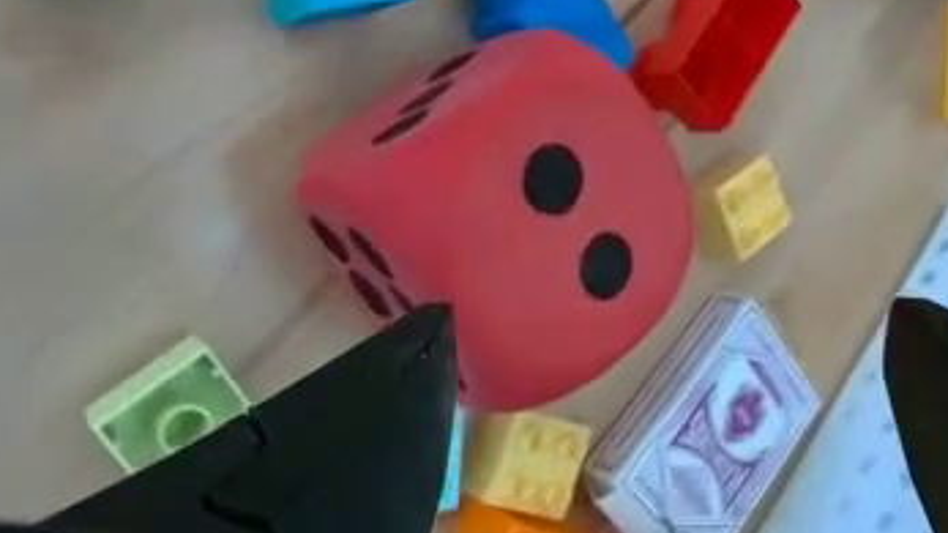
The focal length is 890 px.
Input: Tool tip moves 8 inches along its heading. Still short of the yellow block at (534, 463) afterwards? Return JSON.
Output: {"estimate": false}
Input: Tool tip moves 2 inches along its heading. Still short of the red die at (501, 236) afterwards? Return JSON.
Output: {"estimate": true}
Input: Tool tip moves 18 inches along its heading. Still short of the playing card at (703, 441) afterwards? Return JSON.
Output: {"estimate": false}
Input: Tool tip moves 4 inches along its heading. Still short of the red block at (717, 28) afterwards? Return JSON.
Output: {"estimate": true}
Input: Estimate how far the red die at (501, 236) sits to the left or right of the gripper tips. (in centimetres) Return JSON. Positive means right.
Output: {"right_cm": -3.3}
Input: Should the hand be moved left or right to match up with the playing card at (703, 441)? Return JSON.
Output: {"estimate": "right"}
